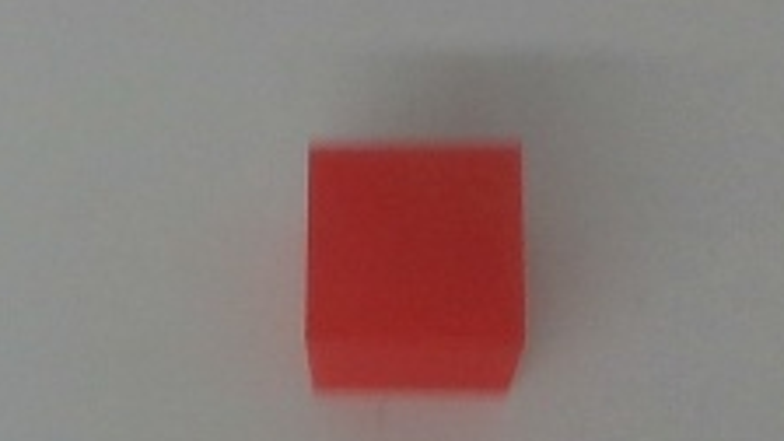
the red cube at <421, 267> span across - 49 mm
